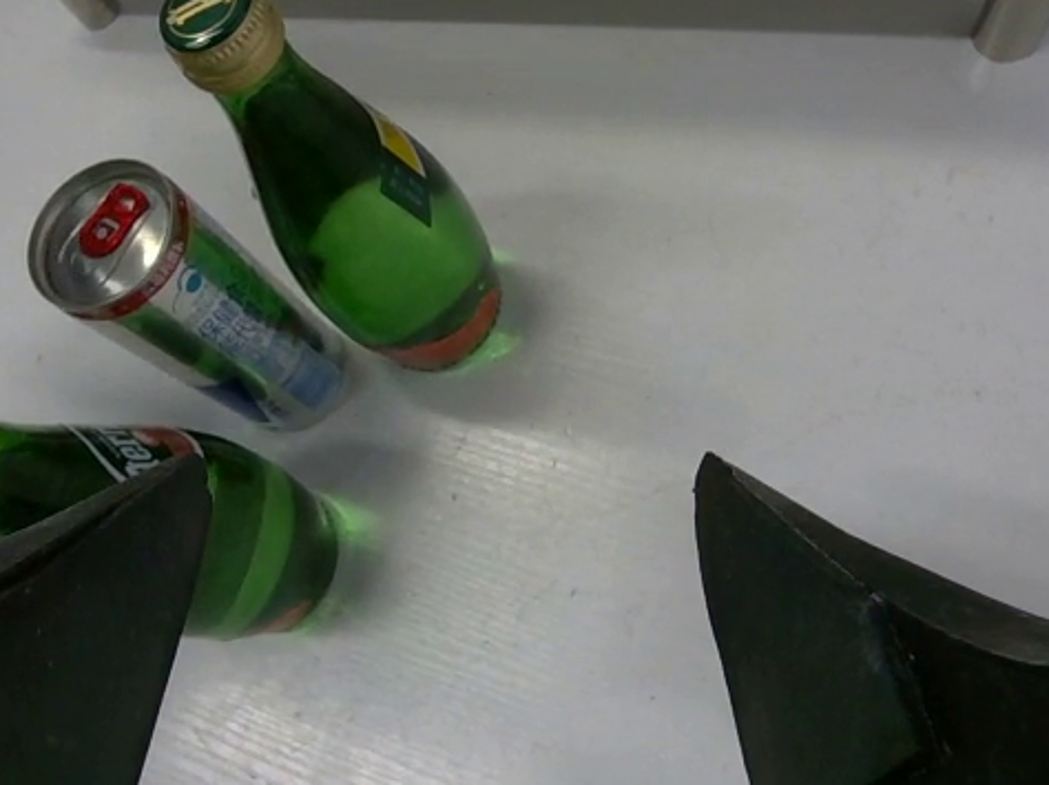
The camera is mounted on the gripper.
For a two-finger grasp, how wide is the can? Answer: 4.8cm
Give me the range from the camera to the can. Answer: 26.8cm
